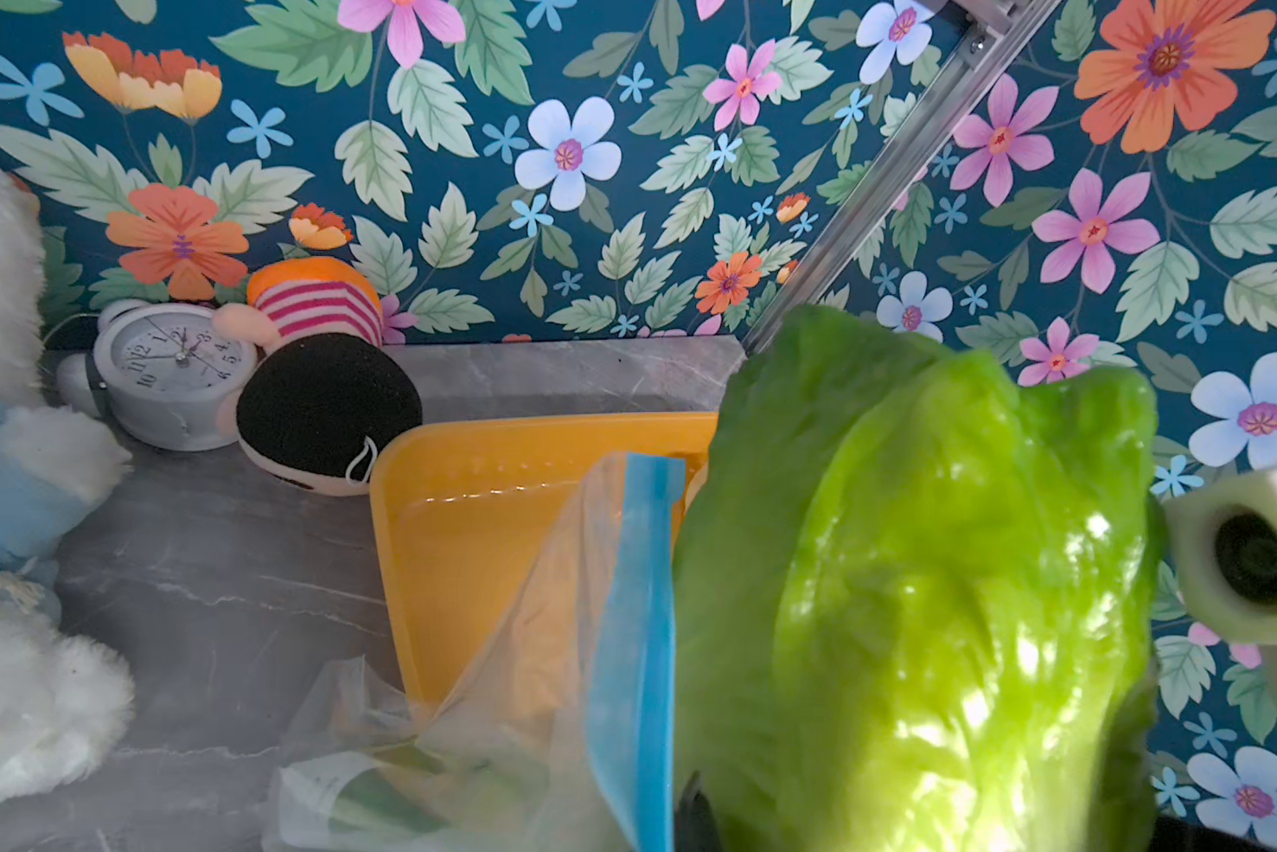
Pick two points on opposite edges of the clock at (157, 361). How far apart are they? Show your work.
Physical span ~ 8.6 cm
Endpoints: (137, 437), (173, 303)
Span in pixels = sqrt((173 - 137)**2 + (437 - 303)**2) = 139 px
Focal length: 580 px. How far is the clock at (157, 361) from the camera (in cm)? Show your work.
Depth = focal length * physical span / span in pixels = 580 * 8.6 / 139 = 35.9 cm
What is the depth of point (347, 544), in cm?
40.8
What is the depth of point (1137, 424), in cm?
11.4
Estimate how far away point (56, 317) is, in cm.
37.4
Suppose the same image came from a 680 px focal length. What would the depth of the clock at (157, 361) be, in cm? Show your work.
Depth = focal length * physical span / span in pixels = 680 * 8.6 / 139 = 42.1 cm
